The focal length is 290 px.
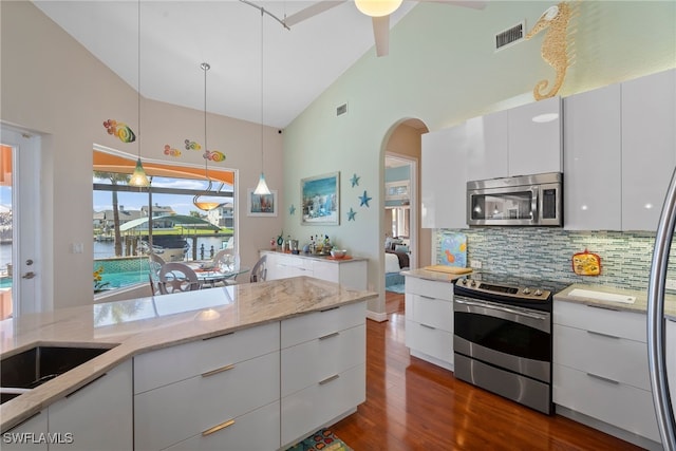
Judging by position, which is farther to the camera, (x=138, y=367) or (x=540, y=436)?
(x=540, y=436)

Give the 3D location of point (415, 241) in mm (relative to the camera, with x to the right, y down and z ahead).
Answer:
(1428, 291, 5375)

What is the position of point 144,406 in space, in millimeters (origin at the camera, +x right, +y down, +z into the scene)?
(-857, 799, 1292)

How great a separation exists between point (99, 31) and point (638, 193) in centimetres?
507

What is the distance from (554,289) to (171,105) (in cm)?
548

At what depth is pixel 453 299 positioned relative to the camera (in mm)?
2648

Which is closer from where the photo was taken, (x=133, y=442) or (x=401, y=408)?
(x=133, y=442)

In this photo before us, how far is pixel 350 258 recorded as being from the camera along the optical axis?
426 centimetres

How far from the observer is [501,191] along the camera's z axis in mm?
2574

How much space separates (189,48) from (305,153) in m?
2.36

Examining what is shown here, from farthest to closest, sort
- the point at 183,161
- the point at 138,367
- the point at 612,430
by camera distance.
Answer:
the point at 183,161
the point at 612,430
the point at 138,367

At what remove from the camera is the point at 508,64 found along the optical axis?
9.32 feet

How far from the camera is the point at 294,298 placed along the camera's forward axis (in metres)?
2.04

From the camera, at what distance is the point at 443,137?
3.05 m

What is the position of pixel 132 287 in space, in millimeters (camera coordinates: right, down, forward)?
(-3041, 922, 4324)

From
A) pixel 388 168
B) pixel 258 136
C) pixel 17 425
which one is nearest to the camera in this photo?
pixel 17 425

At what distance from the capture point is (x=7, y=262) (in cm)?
266

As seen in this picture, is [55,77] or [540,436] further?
[55,77]

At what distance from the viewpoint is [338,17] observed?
11.4 feet

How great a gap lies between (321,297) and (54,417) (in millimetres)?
1376

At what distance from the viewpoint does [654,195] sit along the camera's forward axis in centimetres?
189

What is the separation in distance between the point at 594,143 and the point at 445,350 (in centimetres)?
207

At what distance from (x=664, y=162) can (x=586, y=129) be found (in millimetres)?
493
